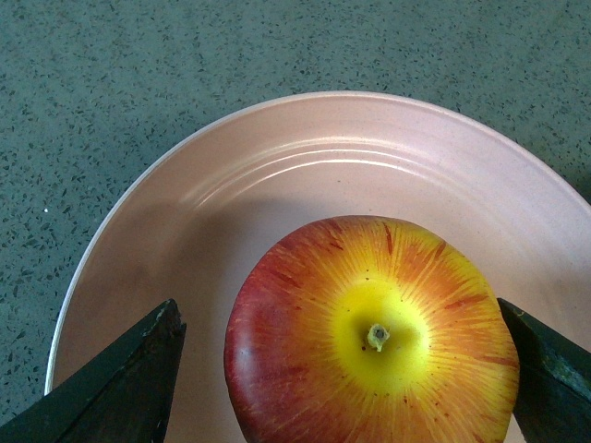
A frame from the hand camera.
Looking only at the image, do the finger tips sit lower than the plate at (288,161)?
yes
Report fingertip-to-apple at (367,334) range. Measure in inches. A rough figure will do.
1 inch
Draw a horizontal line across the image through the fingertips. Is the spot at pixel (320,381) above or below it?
below
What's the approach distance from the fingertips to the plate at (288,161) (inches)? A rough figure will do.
3 inches
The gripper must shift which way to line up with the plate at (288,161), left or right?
left
